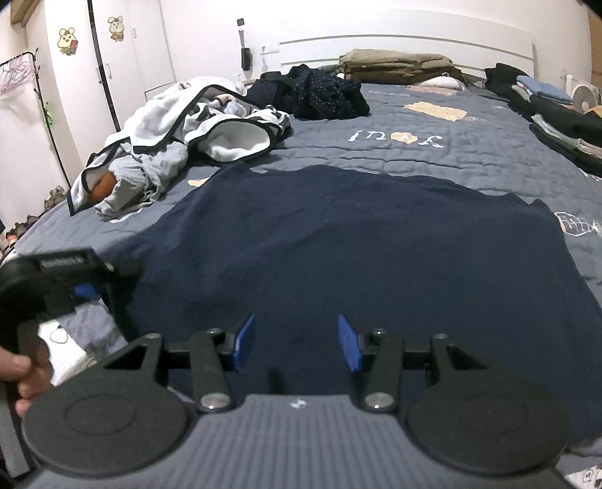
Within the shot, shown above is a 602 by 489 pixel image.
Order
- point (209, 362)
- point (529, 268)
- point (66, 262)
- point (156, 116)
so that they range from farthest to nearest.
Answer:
point (156, 116) > point (529, 268) > point (66, 262) > point (209, 362)

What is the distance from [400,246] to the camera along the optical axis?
0.826 feet

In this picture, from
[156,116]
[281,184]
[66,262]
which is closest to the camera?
[66,262]

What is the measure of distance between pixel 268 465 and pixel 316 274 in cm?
20.1

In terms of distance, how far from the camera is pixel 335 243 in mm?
265

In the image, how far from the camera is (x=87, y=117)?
4.487 feet

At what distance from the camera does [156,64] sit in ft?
5.73

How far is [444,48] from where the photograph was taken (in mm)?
1151

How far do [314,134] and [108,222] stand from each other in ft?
1.47

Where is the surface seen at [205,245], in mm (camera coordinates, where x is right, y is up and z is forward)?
(-94, 7, 279)

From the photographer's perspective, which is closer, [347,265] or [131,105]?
[347,265]

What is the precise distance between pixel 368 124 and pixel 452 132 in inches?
7.96

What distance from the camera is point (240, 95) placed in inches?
23.76

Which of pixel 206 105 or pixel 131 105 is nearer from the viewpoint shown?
pixel 206 105

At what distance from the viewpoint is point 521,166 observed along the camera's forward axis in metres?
0.38

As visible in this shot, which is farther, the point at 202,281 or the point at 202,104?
the point at 202,104

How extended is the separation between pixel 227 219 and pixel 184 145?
0.940 ft

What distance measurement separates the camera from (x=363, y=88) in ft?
3.56

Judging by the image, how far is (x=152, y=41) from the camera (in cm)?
160.3

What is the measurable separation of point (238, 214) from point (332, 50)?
169.5 centimetres

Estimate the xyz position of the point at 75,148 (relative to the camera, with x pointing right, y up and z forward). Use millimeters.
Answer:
(-1527, 718, 1367)

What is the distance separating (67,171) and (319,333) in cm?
231.0

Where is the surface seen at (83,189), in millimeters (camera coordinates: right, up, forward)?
(-451, 134, 452)
